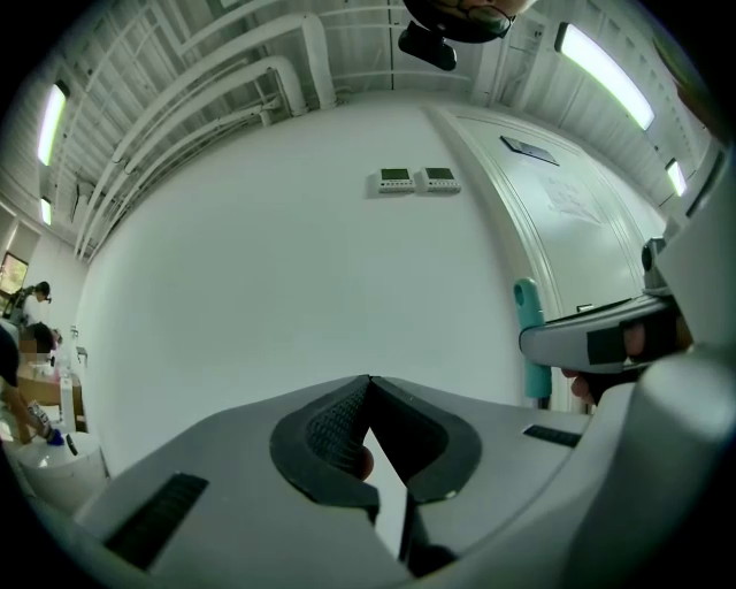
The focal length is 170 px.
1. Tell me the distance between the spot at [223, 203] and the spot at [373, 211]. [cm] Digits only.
51.8
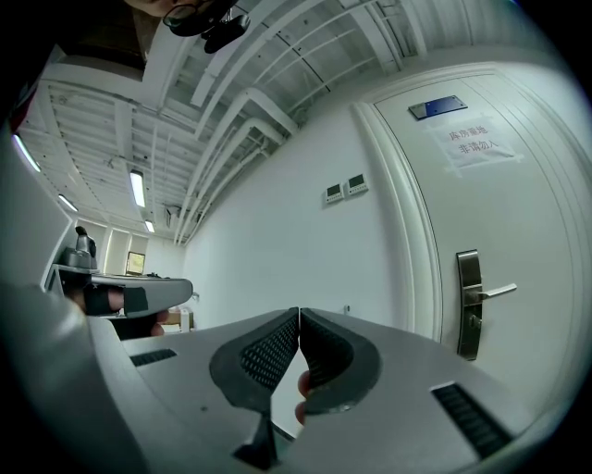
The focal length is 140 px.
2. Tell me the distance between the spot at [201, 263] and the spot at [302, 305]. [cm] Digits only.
232.8
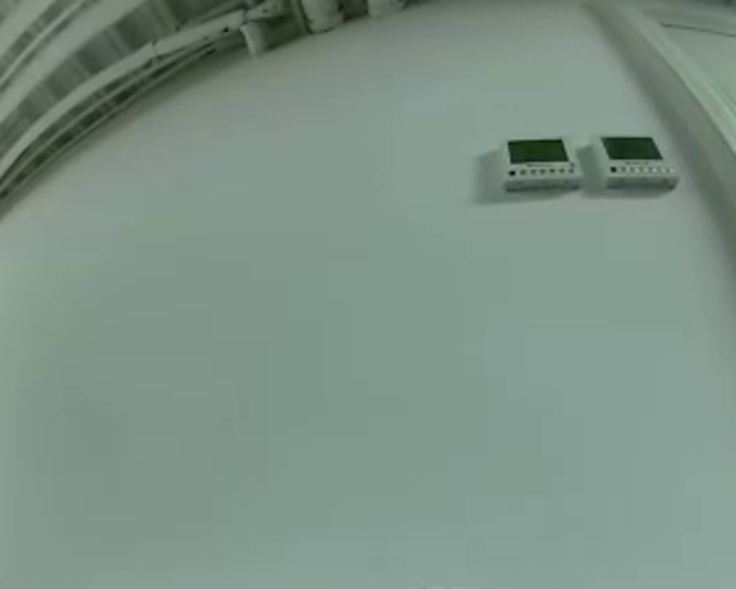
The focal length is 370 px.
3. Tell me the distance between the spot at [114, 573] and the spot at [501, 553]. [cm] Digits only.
42.4
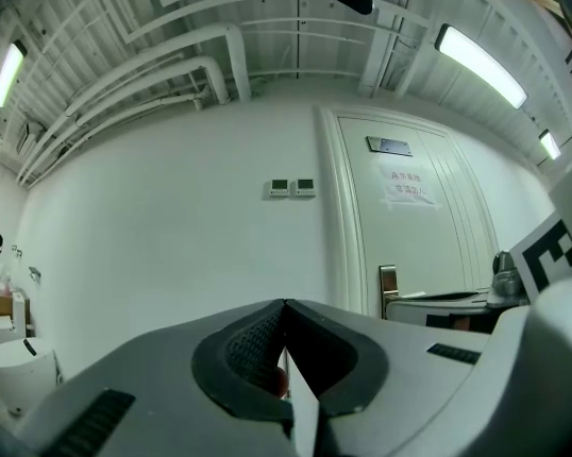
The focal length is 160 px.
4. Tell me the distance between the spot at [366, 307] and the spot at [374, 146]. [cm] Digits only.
86.1
